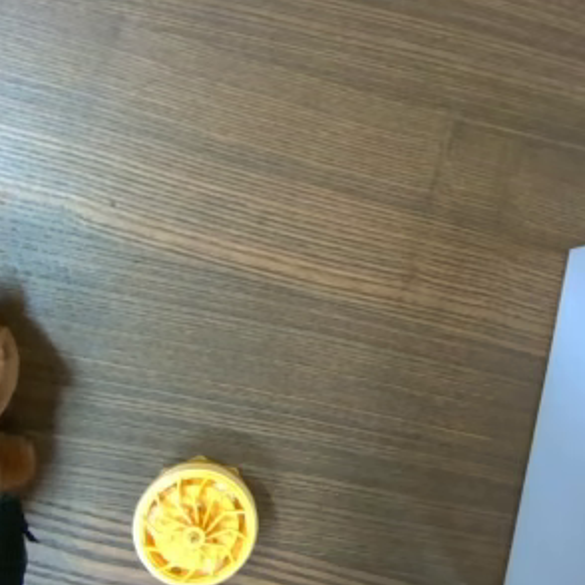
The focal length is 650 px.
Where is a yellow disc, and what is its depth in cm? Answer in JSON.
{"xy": [194, 512], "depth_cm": 26.8}
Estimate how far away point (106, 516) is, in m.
0.288
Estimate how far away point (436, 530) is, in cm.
30.9
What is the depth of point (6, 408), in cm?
28.4
